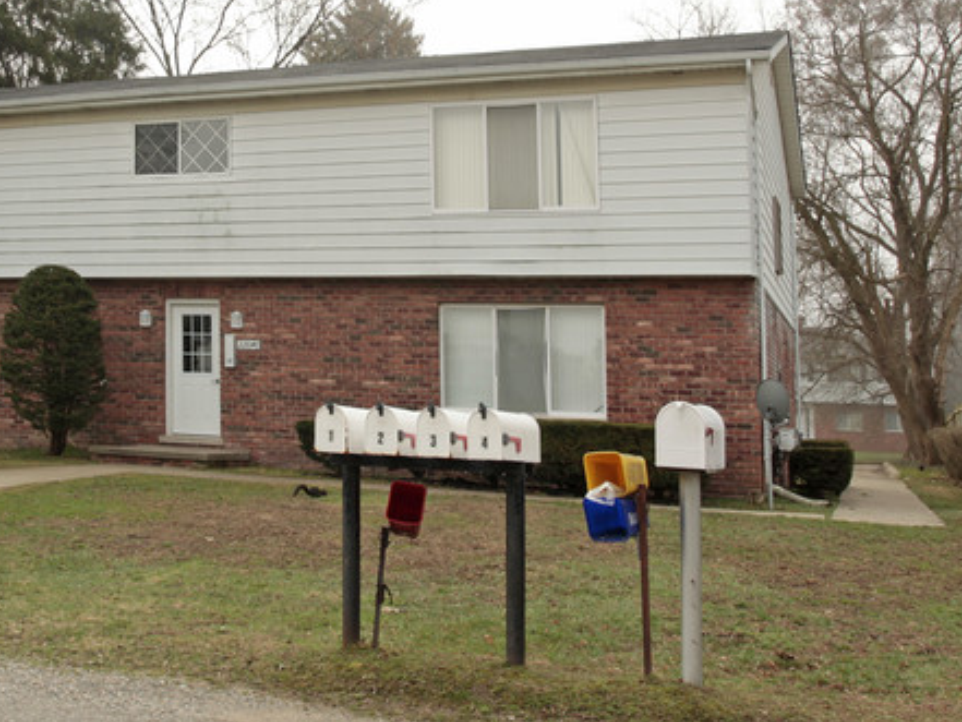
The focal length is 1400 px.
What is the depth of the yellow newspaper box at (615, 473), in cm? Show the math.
Edge pixels: (583, 470), (648, 475)
Actual size ≈ 27.0 cm
Apparent size = √((648 - 583)² + (475 - 470)²) = 65 px
Distance from the camera = focal length · actual size / apparent size = 1400 · 27.0 / 65 = 581.5 cm
